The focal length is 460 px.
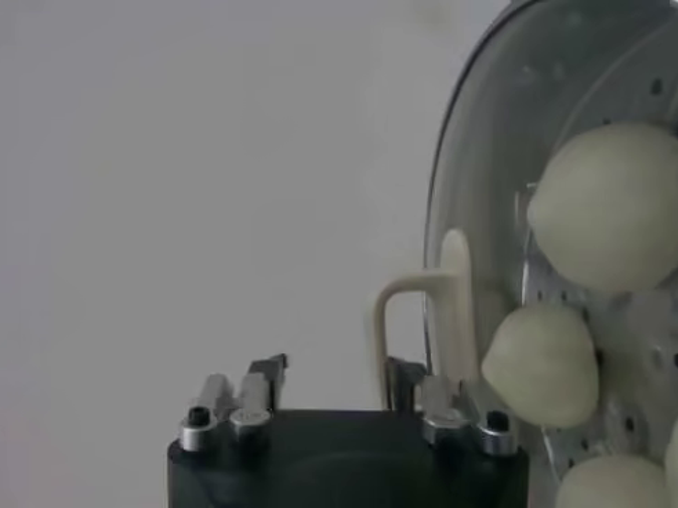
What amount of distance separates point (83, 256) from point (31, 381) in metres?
0.167

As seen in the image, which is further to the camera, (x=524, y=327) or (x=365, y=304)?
(x=365, y=304)

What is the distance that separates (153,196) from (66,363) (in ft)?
0.745

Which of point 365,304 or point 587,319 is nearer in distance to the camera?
point 587,319

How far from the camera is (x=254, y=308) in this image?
544 millimetres

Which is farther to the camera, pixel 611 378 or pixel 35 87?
pixel 35 87

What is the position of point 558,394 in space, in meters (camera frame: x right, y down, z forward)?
(0.124, 0.079, 0.261)

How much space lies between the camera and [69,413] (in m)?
0.530

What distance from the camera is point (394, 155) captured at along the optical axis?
0.537 meters

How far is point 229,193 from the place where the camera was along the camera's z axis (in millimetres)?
535

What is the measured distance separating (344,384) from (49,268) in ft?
1.241

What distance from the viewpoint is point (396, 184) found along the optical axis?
0.539 metres

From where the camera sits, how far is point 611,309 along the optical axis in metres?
0.262

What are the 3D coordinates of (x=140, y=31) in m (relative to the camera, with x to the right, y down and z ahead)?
(-0.231, -0.258, 0.513)

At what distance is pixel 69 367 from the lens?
0.528 metres

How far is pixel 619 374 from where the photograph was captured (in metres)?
0.255

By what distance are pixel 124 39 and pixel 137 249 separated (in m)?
0.243

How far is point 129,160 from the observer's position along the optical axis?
51.8cm

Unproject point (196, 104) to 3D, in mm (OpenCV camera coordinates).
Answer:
(-165, -173, 519)

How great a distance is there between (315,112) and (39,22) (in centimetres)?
33.7

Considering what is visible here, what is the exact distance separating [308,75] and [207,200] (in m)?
0.188
